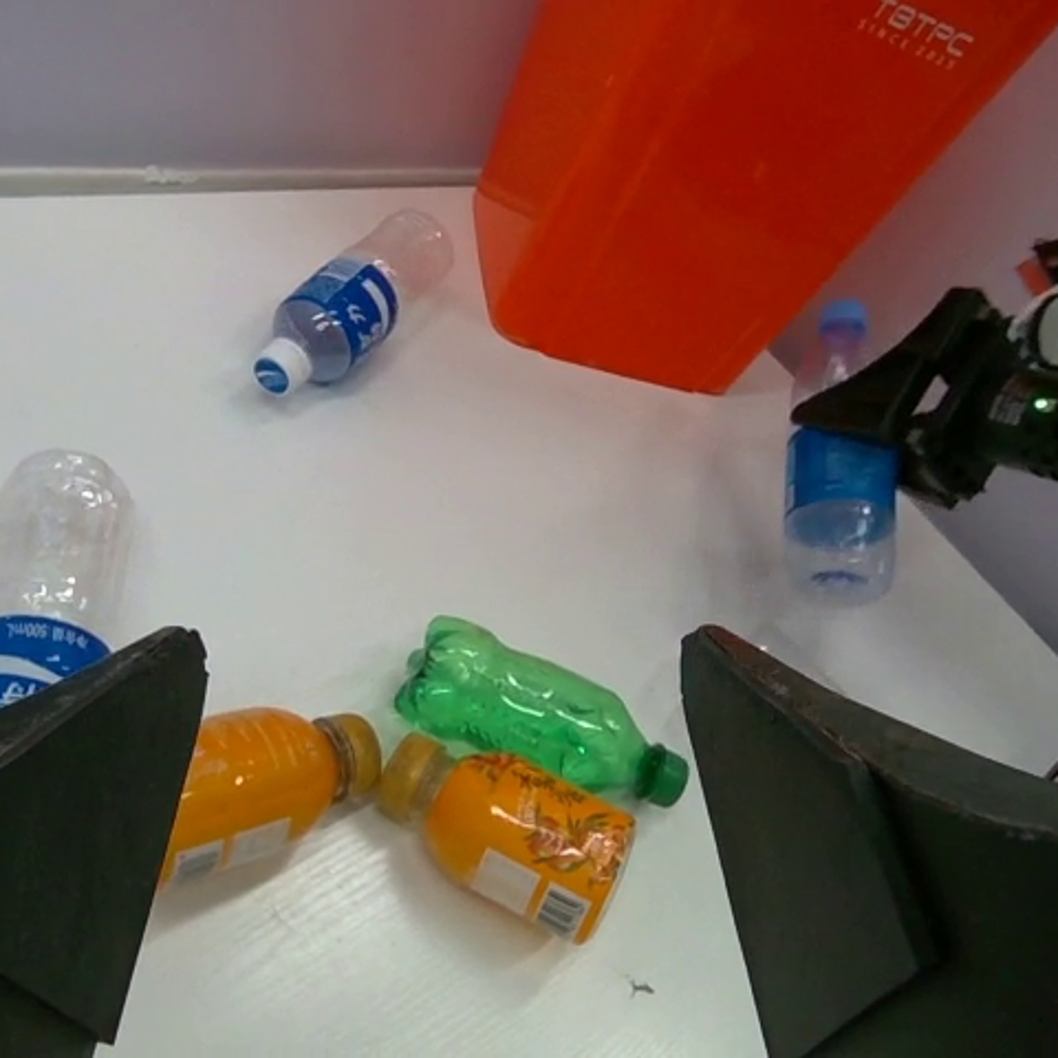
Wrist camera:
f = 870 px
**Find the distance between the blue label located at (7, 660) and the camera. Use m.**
Somewhere near 0.336 m.

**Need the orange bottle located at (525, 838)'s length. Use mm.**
I'd guess 114 mm.

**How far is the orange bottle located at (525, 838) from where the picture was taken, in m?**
That's 0.376 m.

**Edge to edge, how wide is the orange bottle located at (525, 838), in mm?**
60 mm or so.

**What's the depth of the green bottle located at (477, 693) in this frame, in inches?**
About 17.0 in from the camera.

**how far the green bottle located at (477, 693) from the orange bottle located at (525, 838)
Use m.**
Roughly 0.081 m in a straight line.

